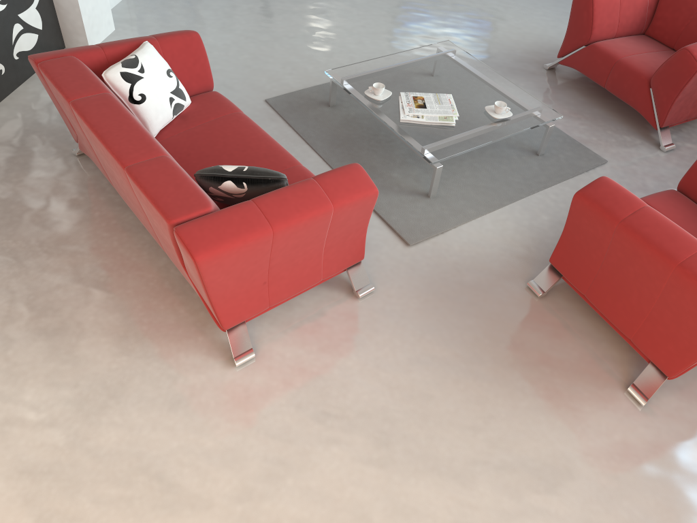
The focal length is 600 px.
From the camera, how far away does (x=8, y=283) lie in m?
2.95

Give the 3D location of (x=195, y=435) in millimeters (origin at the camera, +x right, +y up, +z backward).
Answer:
(-625, -712, -2471)

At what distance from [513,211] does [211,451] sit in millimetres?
2236

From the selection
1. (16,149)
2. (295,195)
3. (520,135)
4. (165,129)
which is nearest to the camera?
(295,195)

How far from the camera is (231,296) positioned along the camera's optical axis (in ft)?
8.38

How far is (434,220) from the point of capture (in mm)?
3506

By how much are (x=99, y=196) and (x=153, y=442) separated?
1.62 metres

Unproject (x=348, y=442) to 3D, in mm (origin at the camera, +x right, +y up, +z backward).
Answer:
(-1, -751, -2501)

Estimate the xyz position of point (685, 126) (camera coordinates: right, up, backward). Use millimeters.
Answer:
(2507, 1007, -4497)

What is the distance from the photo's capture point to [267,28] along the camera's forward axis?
5074mm

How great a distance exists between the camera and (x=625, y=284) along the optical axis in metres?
2.75

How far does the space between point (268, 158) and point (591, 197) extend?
62.9 inches

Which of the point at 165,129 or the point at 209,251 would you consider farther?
the point at 165,129

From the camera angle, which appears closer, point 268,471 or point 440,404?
point 268,471

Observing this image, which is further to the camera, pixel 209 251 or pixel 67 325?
pixel 67 325

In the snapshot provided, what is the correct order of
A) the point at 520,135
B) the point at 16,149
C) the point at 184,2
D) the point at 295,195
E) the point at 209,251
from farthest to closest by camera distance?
the point at 184,2
the point at 520,135
the point at 16,149
the point at 295,195
the point at 209,251

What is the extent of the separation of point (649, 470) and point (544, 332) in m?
0.76

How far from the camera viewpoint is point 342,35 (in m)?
5.09

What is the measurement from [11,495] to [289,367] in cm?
117

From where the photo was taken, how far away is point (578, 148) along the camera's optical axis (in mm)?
4162

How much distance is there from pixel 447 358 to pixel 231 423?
103 cm

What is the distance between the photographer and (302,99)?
14.2 ft

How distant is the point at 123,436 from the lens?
2.44 meters
